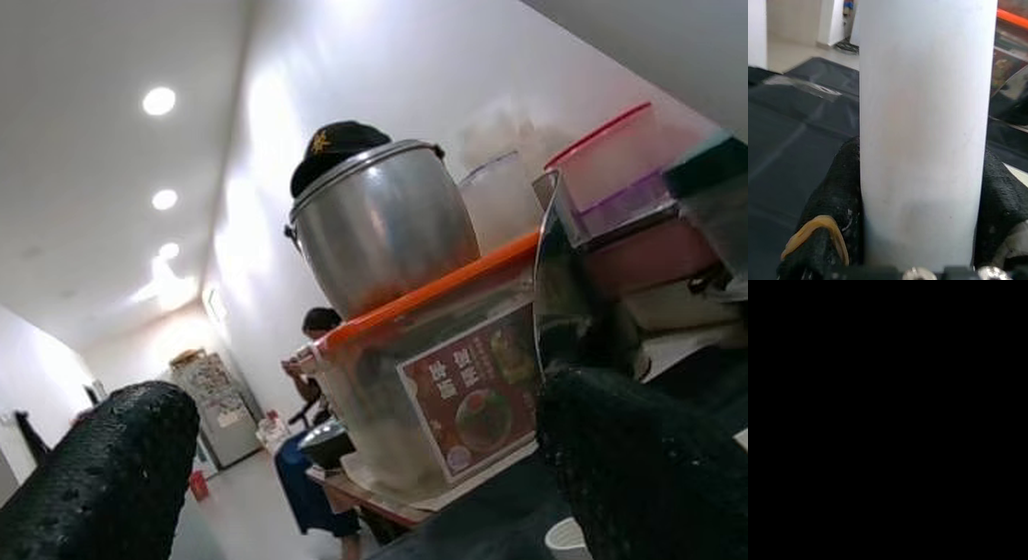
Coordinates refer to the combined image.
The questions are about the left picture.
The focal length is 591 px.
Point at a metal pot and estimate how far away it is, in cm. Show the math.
Pixel: (383, 218)
Edges: (308, 261), (456, 188)
Size in the image = sqrt((456 - 308)**2 + (261 - 188)**2) = 165 px
Real size ~ 29.7 cm
Depth = focal length * real size / size in the image = 591 * 29.7 / 165 = 106.4 cm
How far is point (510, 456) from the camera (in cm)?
92.0
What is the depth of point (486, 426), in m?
0.931
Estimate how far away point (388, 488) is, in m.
1.072
